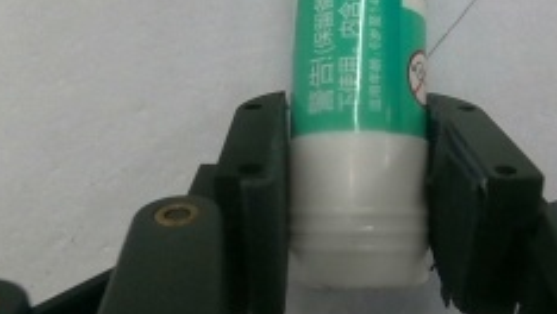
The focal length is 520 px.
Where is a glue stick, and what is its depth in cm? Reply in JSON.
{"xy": [358, 98], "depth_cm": 8.0}
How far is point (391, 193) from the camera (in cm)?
8.1
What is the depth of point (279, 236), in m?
0.08
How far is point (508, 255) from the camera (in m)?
0.08
